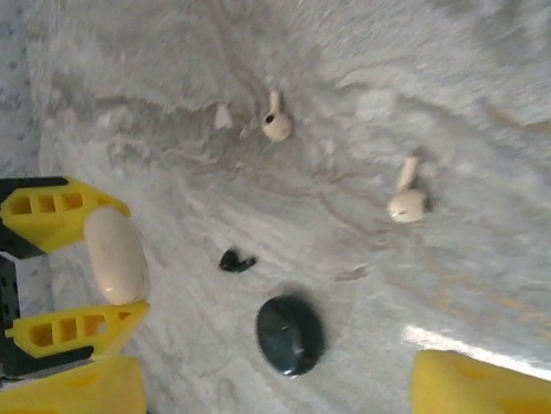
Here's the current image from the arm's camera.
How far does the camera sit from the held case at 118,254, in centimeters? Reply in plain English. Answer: The held case at 118,254 has a depth from the camera of 22.8 centimeters.
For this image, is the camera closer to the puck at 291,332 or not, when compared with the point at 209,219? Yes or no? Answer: yes
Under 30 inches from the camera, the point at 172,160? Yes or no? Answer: yes
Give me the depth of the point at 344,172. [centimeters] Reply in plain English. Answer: Relative to the camera, the point at 344,172 sits at a depth of 25.1 centimeters.
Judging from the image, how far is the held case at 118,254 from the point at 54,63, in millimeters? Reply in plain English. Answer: The held case at 118,254 and the point at 54,63 are 489 millimeters apart.
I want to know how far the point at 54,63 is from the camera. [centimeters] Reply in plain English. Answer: In camera coordinates, the point at 54,63 has a depth of 60.9 centimeters.
